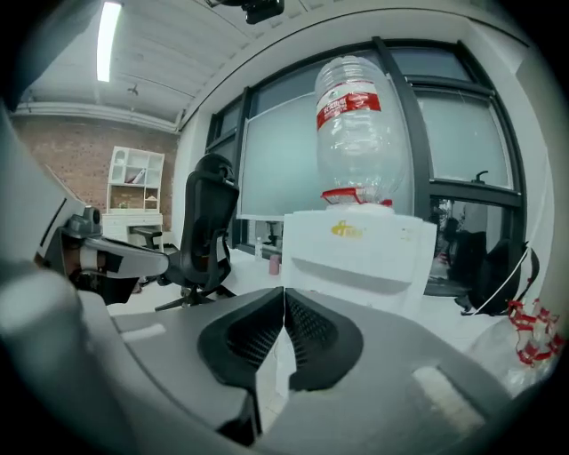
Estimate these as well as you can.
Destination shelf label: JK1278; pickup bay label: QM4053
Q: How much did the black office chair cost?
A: Can't tell from the photo
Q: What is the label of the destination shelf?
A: JK1278
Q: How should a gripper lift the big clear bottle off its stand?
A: Grip it firmly but gently around the body and lift it straight up, since the thin plastic can flex.
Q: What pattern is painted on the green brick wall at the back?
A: The brick wall is reddish-brown, not green, and no painted pattern is visible on it.
Q: Could you tell me how far apart the dispenser near (356, 249) and pixel (275, 113) really are?
A: About 5.1 feet
Q: Find the depth of the dispenser near (356, 249).
A: About 0.7 feet
